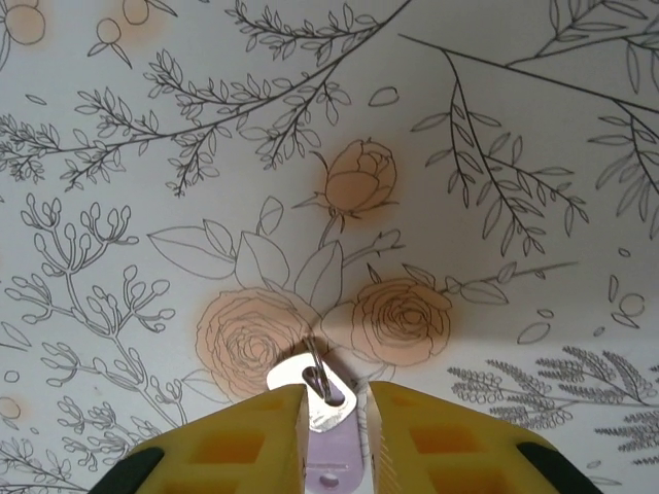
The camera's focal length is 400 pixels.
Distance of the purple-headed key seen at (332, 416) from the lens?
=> 11.9 centimetres
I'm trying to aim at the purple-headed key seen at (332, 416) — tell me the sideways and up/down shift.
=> left 0.1 centimetres, then down 2.4 centimetres
